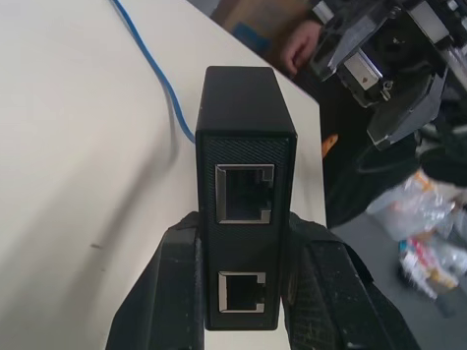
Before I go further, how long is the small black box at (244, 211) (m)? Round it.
Approximately 0.07 m.
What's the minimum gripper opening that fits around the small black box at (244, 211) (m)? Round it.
My estimate is 0.02 m.
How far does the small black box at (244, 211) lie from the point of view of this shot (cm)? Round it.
That's 8 cm.
